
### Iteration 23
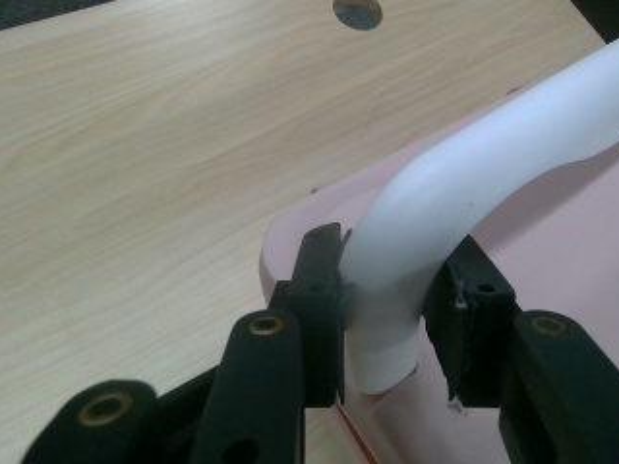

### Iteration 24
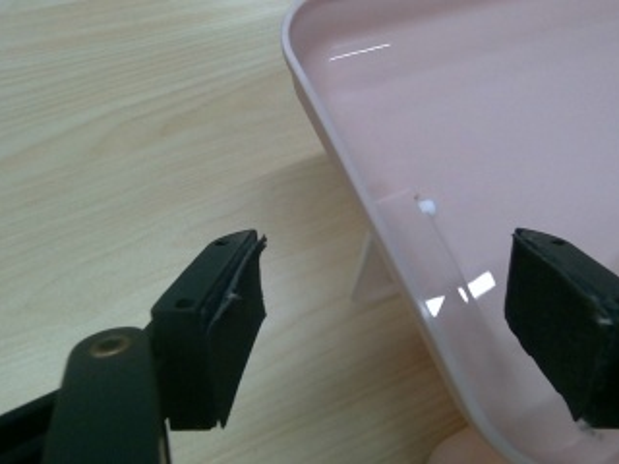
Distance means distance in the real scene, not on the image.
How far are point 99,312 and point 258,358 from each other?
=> ~7.6 centimetres
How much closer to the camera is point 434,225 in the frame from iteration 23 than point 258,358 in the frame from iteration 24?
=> 11.6 centimetres
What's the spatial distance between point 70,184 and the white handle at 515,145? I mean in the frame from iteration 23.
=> ~31.1 centimetres
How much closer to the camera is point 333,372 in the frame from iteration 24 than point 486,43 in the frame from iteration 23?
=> 21.0 centimetres
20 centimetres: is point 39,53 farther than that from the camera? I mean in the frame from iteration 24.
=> yes
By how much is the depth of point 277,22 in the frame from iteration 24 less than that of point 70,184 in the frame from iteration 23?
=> 5.7 centimetres
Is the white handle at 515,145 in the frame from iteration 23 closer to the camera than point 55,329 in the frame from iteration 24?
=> yes
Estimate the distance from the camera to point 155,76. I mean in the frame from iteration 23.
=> ~35.0 centimetres
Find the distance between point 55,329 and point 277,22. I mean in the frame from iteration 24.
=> ~20.5 centimetres
